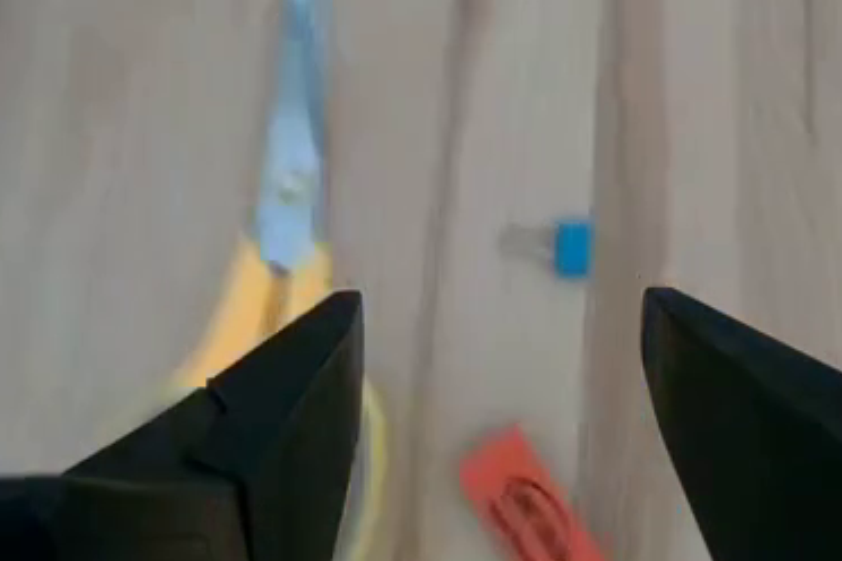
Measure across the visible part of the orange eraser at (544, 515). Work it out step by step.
Physical size ≈ 2.0 cm
Opposite edges: (503, 544), (567, 500)
Size in pixels = √((567 - 503)² + (544 - 500)²) = 78 px
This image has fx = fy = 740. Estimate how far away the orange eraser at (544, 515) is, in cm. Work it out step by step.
Depth = focal length · physical size / size in pixels = 740 · 2.0 / 78 = 19.0 cm
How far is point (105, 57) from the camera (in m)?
0.219
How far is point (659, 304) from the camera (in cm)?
10.0
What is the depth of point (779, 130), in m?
0.238
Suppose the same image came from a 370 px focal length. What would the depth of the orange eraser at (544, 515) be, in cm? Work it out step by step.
Depth = focal length · physical size / size in pixels = 370 · 2.0 / 78 = 9.5 cm
